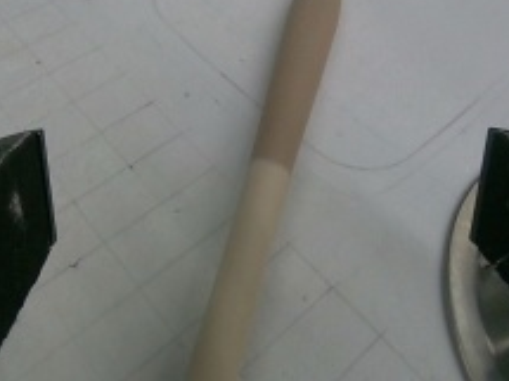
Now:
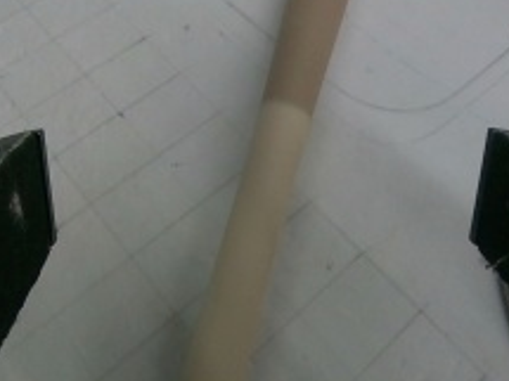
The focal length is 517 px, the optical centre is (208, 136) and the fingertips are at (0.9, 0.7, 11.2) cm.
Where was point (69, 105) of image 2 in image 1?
[87, 157]
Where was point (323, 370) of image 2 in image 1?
out of view
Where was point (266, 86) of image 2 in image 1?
[254, 146]
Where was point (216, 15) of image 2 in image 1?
[212, 84]
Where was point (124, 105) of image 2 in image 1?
[133, 159]
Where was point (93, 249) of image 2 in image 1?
[107, 281]
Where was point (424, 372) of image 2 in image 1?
out of view
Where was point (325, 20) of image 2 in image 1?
[303, 92]
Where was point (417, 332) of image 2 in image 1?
[378, 353]
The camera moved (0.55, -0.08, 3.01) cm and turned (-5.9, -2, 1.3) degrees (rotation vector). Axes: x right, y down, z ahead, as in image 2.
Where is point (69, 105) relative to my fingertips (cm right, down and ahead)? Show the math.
Same point in image 1: (87, 157)
Lens distortion: small
Corrected for the turn = (87, 157) rotated by (5.9, 2, -1.3) degrees = (106, 106)
Disparity in x = 106 - 69 = 37 px
Pixels from centre = 106 - 208 = -102 px
Depth = (focal length · move right - pixels from centre · move ahead) / disparity = (517 · 0.55 - (-102) · 3.01) / 37 = (284.35 - (-307.02)) / 37 = 591.37 / 37 = 16.0 cm
Right of the camera = (x - centre x) · depth / focal length = (69 - 208) · 16.0 / 517 = -4.3 cm
Down from the camera = (y - centre y) · depth / focal length = (105 - 136) · 16.0 / 517 = -1.0 cm
Offset = (right, down, depth) - fingertips = (-4.3, -1.0, 16.0) - (0.9, 0.7, 11.2) = (-5.2, -1.7, 4.8) cm
Would closing now pinch that exact spot? no
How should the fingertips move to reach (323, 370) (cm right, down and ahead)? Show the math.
Same point in image 1: out of view, so can't triangulate
Depth ≈ 12.4 cm
Right of the camera = (x - centre x) · depth / focal length = (323 - 208) · 12.4 / 517 = 2.8 cm
Down from the camera = (y - centre y) · depth / focal length = (370 - 136) · 12.4 / 517 = 5.6 cm
Offset = (right, down, depth) - fingertips = (2.8, 5.6, 12.4) - (0.9, 0.7, 11.2) = (1.9, 4.9, 1.2) cm
Would closing now pinch that exact spot? no
